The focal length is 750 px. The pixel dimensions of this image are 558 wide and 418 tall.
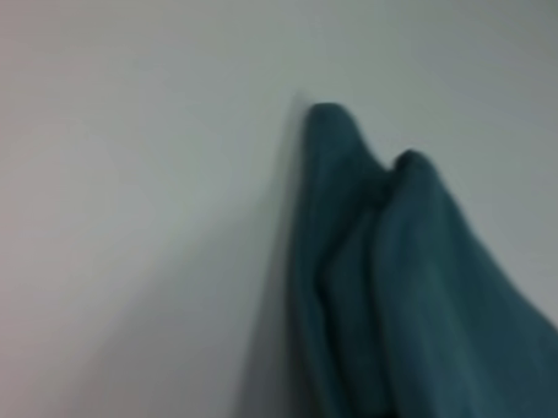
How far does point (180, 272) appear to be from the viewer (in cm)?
21.8

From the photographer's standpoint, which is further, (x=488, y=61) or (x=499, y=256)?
(x=488, y=61)

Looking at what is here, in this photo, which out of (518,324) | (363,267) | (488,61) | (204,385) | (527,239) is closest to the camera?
(204,385)

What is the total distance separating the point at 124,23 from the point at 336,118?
114 millimetres

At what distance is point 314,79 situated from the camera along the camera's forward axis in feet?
1.08

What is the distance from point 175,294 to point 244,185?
0.192ft

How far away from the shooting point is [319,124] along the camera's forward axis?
0.32m

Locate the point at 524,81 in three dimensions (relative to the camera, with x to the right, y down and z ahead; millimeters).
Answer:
(196, -102, 596)

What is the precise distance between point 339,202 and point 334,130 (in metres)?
0.04

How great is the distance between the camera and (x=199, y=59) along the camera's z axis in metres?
0.27

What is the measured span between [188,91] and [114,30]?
3.2 centimetres

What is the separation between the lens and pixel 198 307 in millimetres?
218

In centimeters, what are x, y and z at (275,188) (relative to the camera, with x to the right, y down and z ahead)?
(-0.1, -0.8, 27.2)

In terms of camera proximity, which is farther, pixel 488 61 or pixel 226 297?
pixel 488 61

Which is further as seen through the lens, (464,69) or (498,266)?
(464,69)

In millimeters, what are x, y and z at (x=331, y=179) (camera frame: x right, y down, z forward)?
(22, -12, 304)

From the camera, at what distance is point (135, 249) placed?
0.684 feet

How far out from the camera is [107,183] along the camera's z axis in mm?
211

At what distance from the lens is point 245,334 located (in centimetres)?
22.8

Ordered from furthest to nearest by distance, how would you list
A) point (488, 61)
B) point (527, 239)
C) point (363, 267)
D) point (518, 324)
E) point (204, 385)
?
1. point (488, 61)
2. point (527, 239)
3. point (518, 324)
4. point (363, 267)
5. point (204, 385)

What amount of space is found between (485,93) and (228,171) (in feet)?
1.00

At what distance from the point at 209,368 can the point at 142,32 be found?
0.377 ft

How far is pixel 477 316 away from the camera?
0.35m
